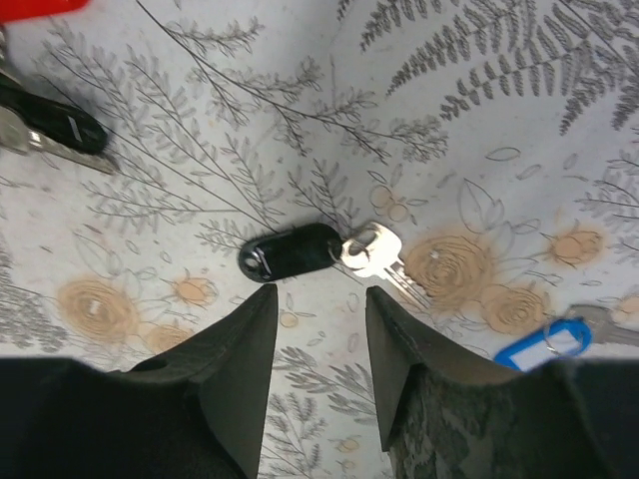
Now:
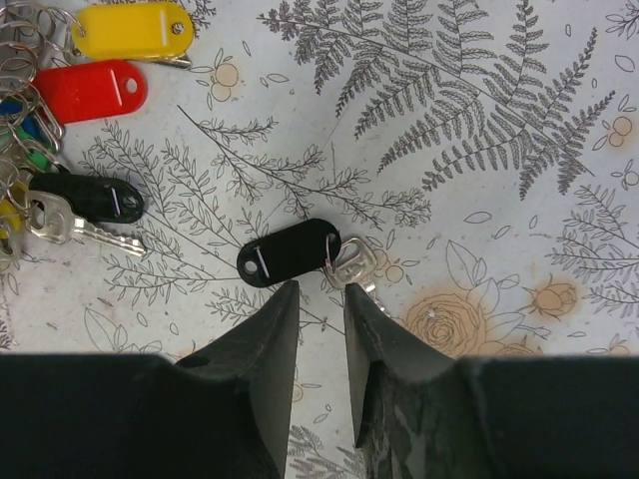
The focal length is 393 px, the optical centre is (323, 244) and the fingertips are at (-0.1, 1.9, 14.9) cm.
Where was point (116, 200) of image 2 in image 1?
[76, 129]
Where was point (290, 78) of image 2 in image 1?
out of view
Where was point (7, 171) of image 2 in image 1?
out of view
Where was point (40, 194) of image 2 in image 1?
out of view
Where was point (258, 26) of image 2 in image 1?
out of view
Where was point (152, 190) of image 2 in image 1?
[121, 110]
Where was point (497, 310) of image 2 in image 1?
[508, 255]
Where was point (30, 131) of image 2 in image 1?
out of view
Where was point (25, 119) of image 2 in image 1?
out of view
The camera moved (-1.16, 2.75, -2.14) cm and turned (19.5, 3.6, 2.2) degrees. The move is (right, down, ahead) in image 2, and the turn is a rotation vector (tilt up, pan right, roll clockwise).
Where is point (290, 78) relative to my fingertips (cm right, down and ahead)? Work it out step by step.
In image 1: out of view, so can't triangulate
Depth ≈ 16.8 cm
Right of the camera = (x − centre x) × depth ÷ focal length = (290 − 323) × 16.8 ÷ 393 = -1.4 cm
Down from the camera = (y − centre y) × depth ÷ focal length = (78 − 244) × 16.8 ÷ 393 = -7.1 cm
Offset = (right, down, depth) − fingertips = (-1.4, -7.1, 16.8) − (-0.1, 1.9, 14.9) = (-1.3, -9.0, 1.9) cm
Between the fingers? no
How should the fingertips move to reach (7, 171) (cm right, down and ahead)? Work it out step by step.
In image 1: out of view, so can't triangulate
Depth ≈ 15.7 cm
Right of the camera ≈ -12.8 cm
Down from the camera ≈ -3.0 cm
Offset = (right, down, depth) − fingertips = (-12.8, -3.0, 15.7) − (-0.1, 1.9, 14.9) = (-12.7, -4.9, 0.8) cm
Between the fingers? no
